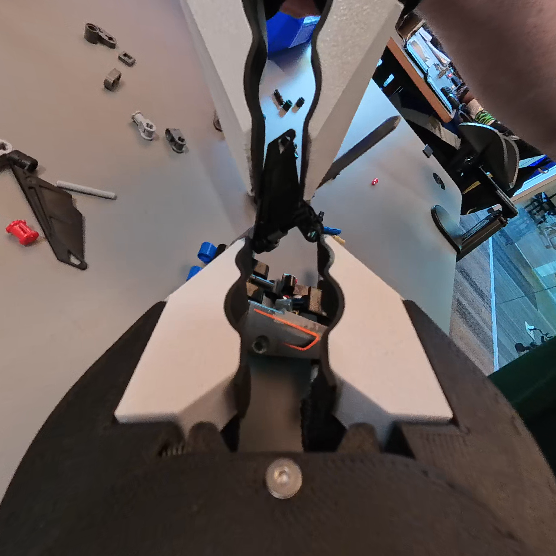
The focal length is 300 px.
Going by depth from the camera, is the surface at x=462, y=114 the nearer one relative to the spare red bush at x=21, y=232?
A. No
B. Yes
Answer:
A
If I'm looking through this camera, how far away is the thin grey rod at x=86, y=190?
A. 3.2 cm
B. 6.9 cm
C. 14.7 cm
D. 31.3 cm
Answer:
C
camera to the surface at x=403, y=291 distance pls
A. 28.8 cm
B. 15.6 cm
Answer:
A
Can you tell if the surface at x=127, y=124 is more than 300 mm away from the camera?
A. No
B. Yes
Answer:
A
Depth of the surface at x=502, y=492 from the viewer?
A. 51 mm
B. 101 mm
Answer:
A
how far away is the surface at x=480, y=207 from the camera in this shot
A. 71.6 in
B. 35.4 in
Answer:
A
